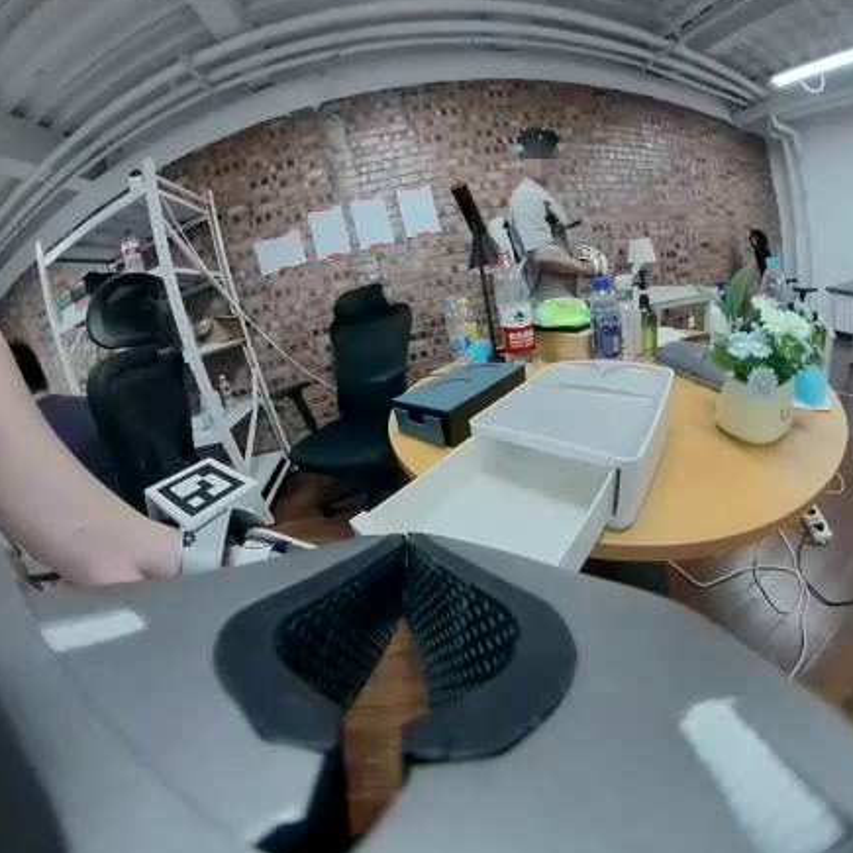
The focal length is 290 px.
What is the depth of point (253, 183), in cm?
146.1
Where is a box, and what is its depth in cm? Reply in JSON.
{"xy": [434, 412], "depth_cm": 46.9}
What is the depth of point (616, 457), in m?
0.217
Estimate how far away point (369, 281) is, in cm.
170.9
